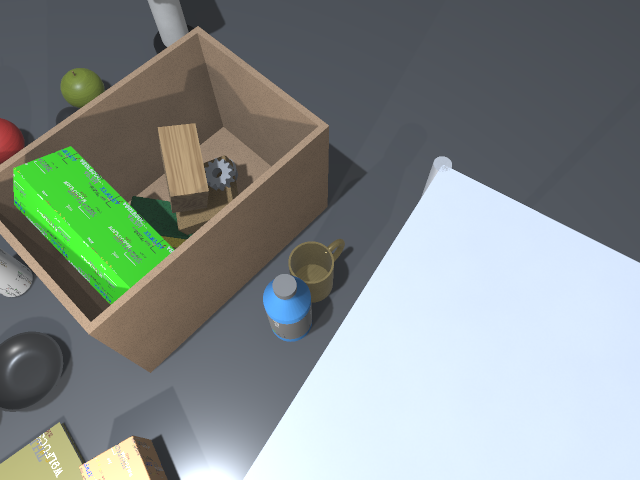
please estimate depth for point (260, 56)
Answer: It's 101.3 centimeters away.
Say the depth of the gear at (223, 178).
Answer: It's roughly 74.7 centimeters from the lens.
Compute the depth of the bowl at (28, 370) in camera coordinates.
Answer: It's about 75.2 centimeters away.
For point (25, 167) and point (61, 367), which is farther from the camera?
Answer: Point (61, 367) sits farther back.
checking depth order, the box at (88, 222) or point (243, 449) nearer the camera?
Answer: The nearer one is the box at (88, 222).
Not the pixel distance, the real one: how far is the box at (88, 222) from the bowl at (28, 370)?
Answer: I get 30.4 centimeters.
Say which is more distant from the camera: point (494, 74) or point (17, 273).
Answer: Farther: point (494, 74)
